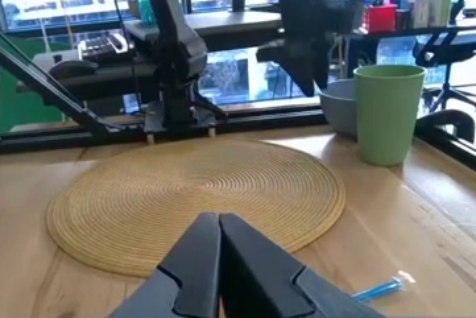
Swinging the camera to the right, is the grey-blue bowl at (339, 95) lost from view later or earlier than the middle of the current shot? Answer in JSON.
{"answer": "later"}
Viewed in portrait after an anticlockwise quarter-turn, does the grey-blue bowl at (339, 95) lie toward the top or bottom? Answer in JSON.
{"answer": "top"}
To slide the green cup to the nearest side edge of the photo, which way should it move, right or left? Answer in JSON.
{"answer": "right"}
